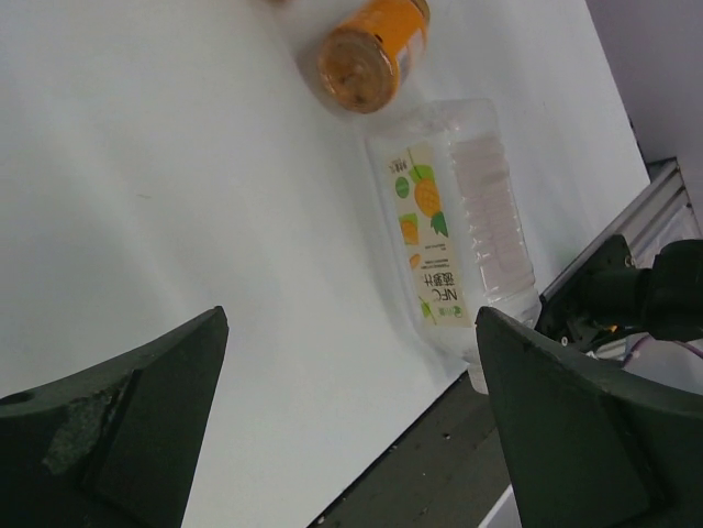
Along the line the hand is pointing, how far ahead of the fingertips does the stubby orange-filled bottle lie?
21.2 cm

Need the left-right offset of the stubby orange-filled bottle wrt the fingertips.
right by 1.1 cm

